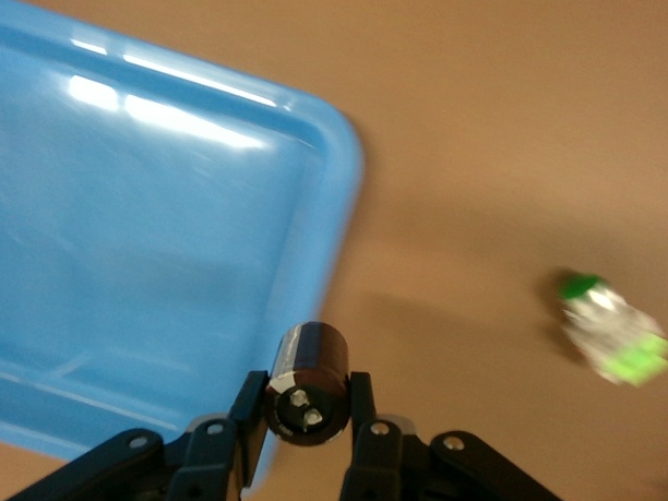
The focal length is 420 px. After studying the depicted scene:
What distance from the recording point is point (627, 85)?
0.242 meters

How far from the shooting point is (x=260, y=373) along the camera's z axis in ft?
0.524

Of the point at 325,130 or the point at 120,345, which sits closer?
the point at 325,130

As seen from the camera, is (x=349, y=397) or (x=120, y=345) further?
(x=120, y=345)

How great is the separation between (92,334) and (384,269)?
0.203 m

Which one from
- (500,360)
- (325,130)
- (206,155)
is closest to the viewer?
(325,130)

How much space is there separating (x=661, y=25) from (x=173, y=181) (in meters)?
0.296

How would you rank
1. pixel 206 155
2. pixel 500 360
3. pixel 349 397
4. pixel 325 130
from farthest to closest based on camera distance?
pixel 500 360, pixel 206 155, pixel 325 130, pixel 349 397

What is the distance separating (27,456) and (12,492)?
1.36 inches

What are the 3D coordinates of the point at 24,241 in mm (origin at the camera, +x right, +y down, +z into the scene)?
(-202, -6, 274)

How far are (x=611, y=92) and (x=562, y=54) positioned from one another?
3.7 centimetres

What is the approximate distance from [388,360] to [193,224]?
0.155m

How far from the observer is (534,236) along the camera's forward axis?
262 millimetres

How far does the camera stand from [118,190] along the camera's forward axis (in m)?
0.265

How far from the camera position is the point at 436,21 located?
239 mm

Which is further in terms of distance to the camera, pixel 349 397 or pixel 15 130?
pixel 15 130

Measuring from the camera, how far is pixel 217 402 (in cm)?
29.2

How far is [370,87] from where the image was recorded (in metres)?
0.248

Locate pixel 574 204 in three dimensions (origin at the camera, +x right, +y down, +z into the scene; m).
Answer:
(0.147, -0.028, 0.257)

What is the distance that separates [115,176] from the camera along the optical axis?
26.3cm

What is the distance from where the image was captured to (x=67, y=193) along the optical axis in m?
0.266

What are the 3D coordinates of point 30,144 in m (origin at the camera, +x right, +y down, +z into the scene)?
(-0.189, -0.066, 0.261)

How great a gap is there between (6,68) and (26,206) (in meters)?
0.083
